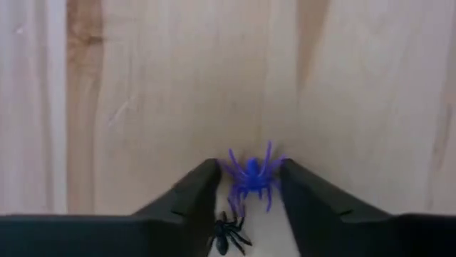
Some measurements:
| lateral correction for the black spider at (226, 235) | left |
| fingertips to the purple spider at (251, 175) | 0.5 inches |
